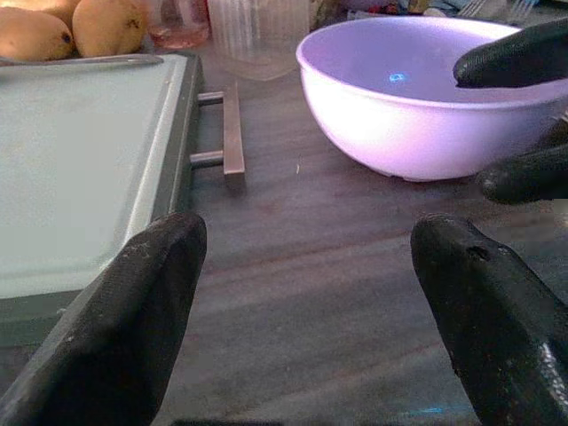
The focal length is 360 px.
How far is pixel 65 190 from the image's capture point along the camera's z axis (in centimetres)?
17.0

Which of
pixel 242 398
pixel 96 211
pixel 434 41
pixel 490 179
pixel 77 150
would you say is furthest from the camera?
pixel 434 41

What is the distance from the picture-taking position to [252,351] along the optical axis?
0.12 m

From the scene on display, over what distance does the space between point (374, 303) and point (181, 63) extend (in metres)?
0.26

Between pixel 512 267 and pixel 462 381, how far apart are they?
0.083 feet

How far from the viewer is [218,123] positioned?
0.802 ft

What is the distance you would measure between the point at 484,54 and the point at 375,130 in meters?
0.06

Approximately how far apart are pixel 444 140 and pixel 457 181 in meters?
0.06

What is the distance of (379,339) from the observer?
12.5 centimetres

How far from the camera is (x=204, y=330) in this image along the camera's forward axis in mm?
130

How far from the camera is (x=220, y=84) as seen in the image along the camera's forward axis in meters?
0.32

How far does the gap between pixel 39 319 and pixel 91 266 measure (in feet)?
0.07

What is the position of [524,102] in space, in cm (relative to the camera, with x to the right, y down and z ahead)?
(8.6, -4.0, 12.9)

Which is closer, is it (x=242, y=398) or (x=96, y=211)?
(x=242, y=398)

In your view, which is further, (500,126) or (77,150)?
(77,150)

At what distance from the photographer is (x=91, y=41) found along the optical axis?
1.080 ft

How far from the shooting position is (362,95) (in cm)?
14.4

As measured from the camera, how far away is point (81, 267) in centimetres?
13.1

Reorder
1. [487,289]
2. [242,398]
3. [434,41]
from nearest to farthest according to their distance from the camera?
[487,289], [242,398], [434,41]

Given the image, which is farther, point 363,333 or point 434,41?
point 434,41

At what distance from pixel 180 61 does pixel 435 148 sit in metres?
0.24

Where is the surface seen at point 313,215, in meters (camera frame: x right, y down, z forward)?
(0.014, 0.002, 0.176)

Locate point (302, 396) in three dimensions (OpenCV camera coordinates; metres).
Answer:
(0.005, 0.058, 0.112)
